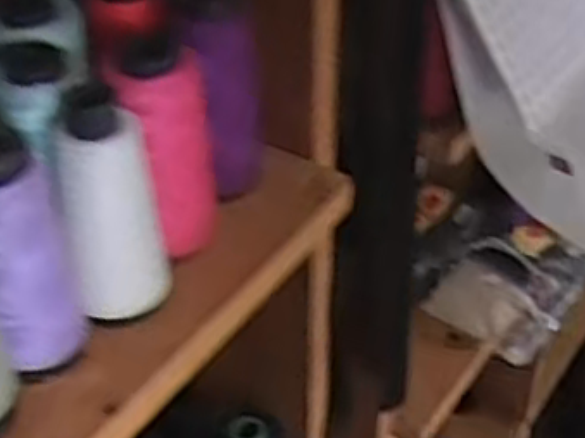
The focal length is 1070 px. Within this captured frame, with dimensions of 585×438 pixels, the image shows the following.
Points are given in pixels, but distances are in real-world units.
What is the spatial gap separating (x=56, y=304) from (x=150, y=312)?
54mm

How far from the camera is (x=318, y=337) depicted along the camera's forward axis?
72.7cm

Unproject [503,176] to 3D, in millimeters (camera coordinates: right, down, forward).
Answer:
(145, -29, 732)

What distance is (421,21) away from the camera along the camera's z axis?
2.143 ft

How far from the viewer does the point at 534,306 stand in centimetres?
95.6

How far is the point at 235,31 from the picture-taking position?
534 mm

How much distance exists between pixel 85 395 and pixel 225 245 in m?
0.117

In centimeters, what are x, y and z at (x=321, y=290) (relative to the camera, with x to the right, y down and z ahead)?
(1.9, 4.6, 69.2)

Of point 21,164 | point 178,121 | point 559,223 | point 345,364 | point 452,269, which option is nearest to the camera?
point 21,164

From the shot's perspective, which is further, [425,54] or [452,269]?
[452,269]

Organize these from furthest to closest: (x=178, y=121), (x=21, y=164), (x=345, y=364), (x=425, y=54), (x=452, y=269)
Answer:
(x=452, y=269), (x=345, y=364), (x=425, y=54), (x=178, y=121), (x=21, y=164)

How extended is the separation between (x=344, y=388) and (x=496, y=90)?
30.9 cm

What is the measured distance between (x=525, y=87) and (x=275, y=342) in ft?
0.904

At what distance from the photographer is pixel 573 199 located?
74.3 cm

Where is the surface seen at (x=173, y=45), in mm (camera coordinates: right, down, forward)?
(-56, -82, 509)

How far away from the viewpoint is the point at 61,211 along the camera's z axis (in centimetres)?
46.7

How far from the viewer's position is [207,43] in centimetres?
52.3

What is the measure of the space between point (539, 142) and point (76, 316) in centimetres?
34.9

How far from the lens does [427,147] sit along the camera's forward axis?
0.713 meters

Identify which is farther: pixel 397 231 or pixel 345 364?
pixel 345 364

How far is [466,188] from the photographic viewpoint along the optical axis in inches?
40.71

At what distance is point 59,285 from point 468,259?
0.577 metres

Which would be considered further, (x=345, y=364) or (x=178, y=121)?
(x=345, y=364)
